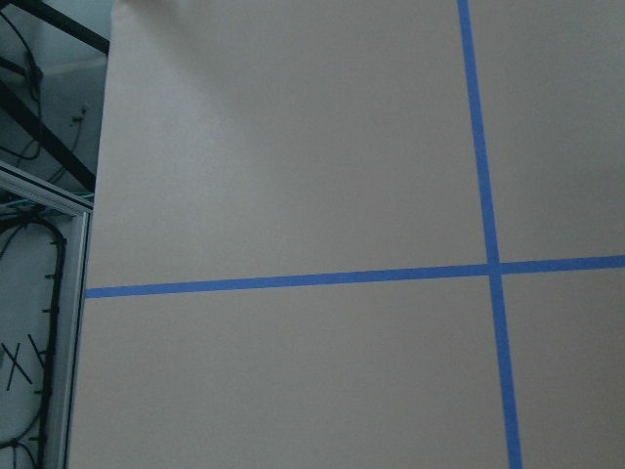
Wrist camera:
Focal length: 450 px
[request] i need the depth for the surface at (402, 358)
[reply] The depth is 39.2cm.
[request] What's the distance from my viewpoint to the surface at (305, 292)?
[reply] I'd say 42.4cm.
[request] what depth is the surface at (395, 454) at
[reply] Roughly 37.6cm.
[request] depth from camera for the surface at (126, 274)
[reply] Its depth is about 46.9cm.
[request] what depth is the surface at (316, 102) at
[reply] I'd say 46.5cm.
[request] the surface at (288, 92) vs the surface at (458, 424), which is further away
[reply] Farther: the surface at (288, 92)
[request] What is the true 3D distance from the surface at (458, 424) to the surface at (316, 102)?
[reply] Looks like 32.7cm.
